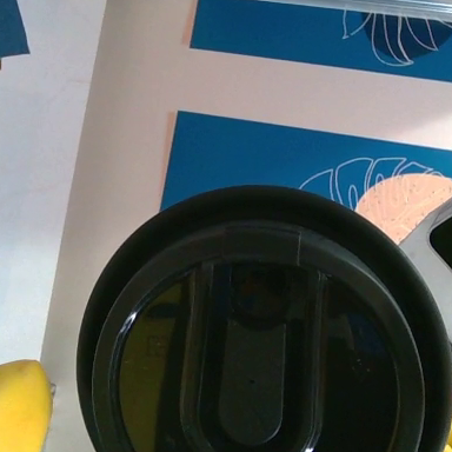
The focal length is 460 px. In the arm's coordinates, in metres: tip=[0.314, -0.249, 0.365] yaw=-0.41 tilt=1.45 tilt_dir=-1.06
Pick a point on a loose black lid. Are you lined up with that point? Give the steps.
Loose black lid: at (261, 352)
Where the gripper would land if lowered straight down: (252, 382)
Offset right in the picture ≈ 0.006 m
Offset up in the picture ≈ 0.005 m
Picture right, in the arm's axes = (cos(yaw), sin(yaw)) = (cos(-0.41), sin(-0.41)) = (0.917, -0.399)
Picture up, in the arm's axes = (-sin(yaw), cos(yaw)) = (0.399, 0.917)
Move = offset right * picture right + offset up * picture up = 0.006 * (0.917, -0.399) + 0.005 * (0.399, 0.917) = (0.007, 0.002) m
Goal = tip + move = (0.314, -0.249) + (0.007, 0.002) = (0.321, -0.247) m
Length of the move = sqrt(0.007^2 + 0.002^2) = 0.007 m
Lined up (within 0.02 m)? 0.007 < 0.02, so yes
